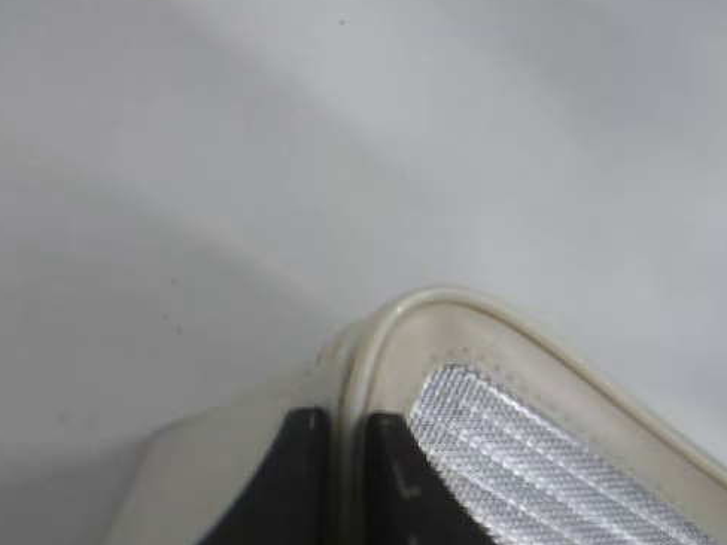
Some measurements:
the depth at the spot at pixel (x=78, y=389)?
Looks like 226 millimeters.

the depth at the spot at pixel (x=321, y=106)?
Looks like 295 millimeters.

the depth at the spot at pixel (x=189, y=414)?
Looks like 240 millimeters.

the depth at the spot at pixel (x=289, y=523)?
Looks like 83 millimeters.

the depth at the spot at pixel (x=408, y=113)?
Looks like 314 millimeters.

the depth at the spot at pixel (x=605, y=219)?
Looks like 348 millimeters.

